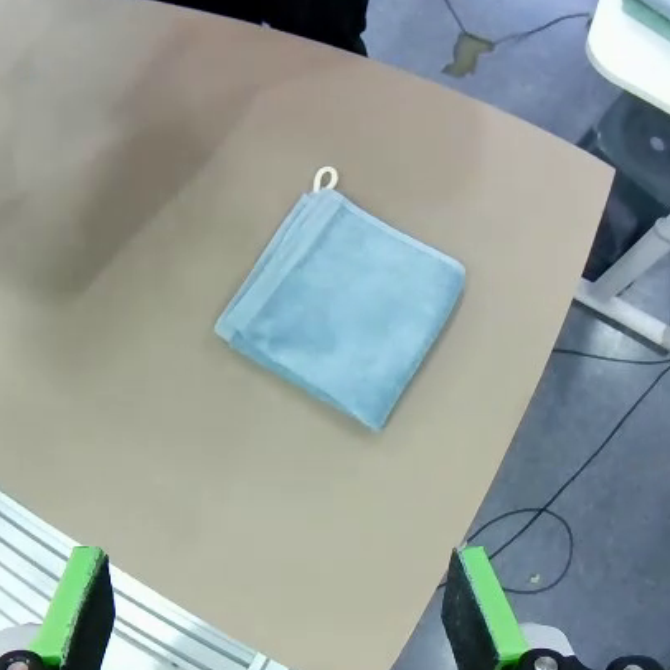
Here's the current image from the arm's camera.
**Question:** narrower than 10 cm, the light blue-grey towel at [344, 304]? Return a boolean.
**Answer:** false

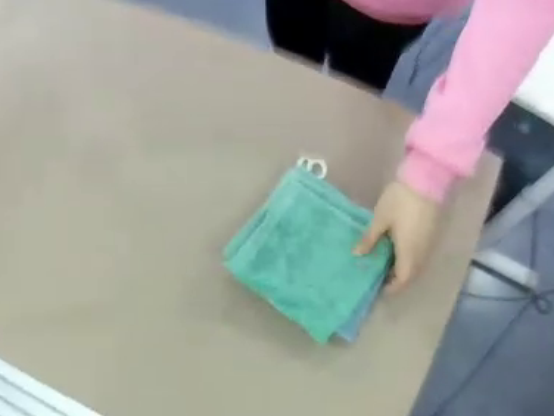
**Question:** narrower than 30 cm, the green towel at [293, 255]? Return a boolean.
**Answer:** true

